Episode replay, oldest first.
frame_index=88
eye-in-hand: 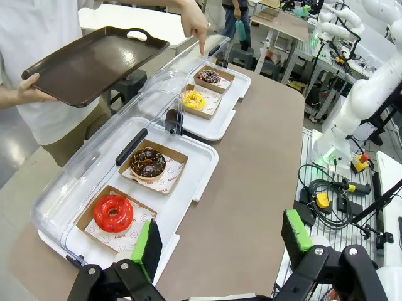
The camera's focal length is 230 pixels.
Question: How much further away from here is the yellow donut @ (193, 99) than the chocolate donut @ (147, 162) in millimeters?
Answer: 206 millimeters

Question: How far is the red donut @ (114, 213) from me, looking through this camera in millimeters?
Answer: 489 millimeters

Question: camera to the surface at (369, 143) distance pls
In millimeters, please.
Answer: 2356 millimeters

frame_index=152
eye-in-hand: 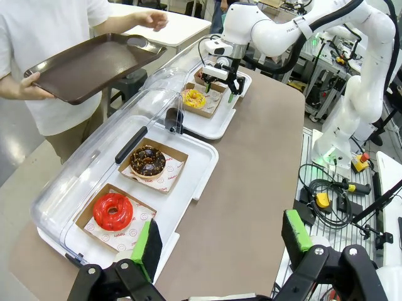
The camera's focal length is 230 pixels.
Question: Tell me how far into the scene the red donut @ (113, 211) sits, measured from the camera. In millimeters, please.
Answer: 486 millimeters

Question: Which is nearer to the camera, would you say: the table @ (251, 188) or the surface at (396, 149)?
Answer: The table @ (251, 188)

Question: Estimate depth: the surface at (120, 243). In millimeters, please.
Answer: 456 millimeters

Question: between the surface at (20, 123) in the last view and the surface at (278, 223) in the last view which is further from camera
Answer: The surface at (20, 123) in the last view

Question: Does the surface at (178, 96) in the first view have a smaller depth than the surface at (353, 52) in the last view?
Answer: Yes

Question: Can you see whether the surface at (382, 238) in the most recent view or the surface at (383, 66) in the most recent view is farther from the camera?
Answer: The surface at (382, 238) in the most recent view

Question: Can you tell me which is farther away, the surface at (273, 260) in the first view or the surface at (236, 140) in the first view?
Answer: The surface at (236, 140) in the first view

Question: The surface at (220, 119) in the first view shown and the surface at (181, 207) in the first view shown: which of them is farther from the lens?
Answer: The surface at (220, 119) in the first view shown

